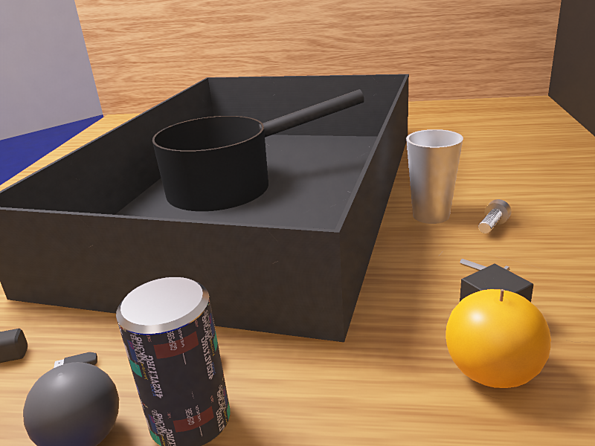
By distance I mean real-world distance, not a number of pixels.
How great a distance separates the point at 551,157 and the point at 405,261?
0.411 metres

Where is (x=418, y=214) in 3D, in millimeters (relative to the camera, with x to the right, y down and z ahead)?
(161, -11, 709)

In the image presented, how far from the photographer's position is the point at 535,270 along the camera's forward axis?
592mm

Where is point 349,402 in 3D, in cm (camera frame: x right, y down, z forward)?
(4.3, 14.9, 44.2)

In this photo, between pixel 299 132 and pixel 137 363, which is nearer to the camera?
pixel 137 363

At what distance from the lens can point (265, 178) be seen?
0.832 metres

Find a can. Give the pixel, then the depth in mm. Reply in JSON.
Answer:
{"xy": [175, 360], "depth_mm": 367}

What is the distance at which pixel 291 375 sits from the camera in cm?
47.5

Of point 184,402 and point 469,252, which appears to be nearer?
point 184,402

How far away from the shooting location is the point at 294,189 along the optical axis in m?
0.833

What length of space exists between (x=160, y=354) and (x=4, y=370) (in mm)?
245

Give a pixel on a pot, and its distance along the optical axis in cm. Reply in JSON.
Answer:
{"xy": [227, 165], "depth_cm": 75.8}

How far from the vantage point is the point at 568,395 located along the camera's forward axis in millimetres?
431

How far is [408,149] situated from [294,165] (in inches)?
11.34

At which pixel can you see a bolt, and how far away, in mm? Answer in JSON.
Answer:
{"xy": [494, 215], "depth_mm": 667}

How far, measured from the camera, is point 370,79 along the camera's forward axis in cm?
97.9

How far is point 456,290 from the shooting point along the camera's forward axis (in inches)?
22.43

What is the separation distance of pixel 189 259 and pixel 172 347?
0.162 meters

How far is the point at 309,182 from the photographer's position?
0.852 metres

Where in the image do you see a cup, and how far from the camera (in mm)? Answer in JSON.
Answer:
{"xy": [433, 172], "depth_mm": 665}

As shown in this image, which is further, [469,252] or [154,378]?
[469,252]
